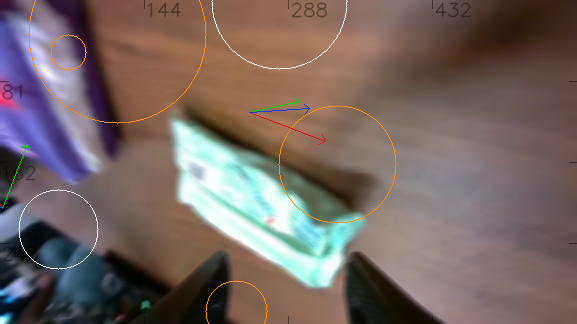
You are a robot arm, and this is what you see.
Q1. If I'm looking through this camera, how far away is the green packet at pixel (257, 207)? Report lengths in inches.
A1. Roughly 6.3 inches from the viewpoint.

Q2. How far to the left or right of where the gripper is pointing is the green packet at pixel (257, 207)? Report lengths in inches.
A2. Something like 0.6 inches left.

